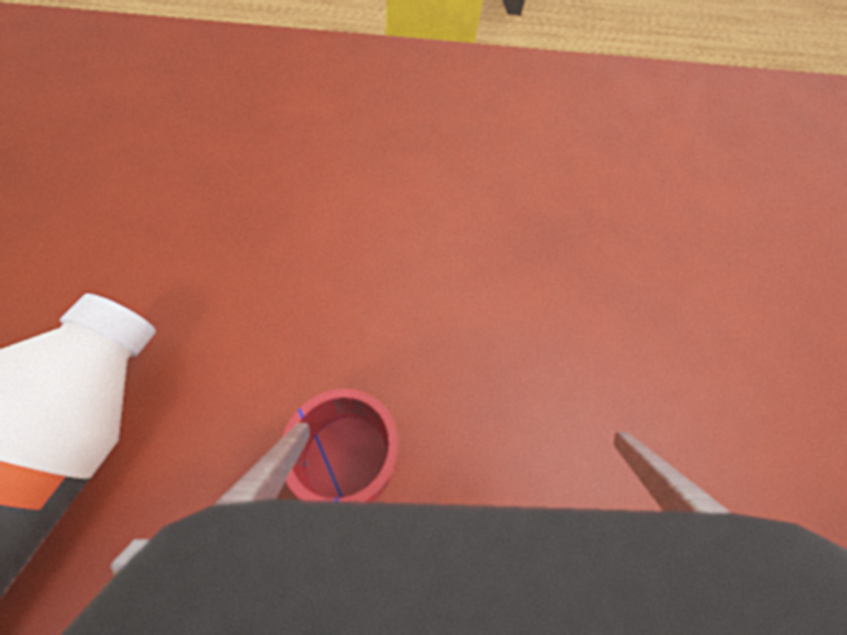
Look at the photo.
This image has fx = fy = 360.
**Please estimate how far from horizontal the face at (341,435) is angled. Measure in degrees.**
around 0 deg

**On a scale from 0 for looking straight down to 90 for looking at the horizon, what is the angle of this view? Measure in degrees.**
around 31 deg

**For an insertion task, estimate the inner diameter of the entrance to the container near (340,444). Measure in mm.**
around 37 mm

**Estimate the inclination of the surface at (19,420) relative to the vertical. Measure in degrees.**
around 50 deg

